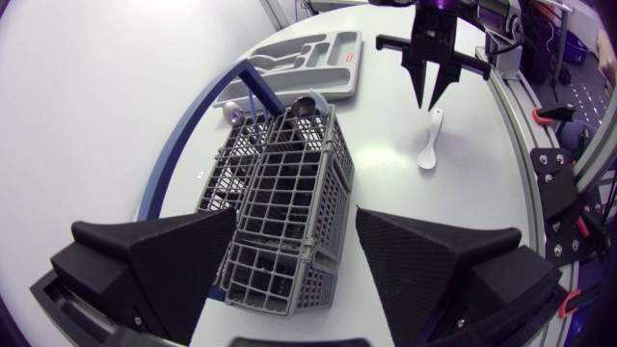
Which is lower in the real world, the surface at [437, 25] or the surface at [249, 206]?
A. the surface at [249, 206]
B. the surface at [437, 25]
A. the surface at [249, 206]

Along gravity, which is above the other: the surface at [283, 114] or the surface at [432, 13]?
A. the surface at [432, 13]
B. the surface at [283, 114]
A. the surface at [432, 13]

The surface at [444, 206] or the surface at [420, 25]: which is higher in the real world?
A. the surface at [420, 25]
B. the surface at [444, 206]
A. the surface at [420, 25]

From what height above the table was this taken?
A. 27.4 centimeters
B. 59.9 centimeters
A. 27.4 centimeters

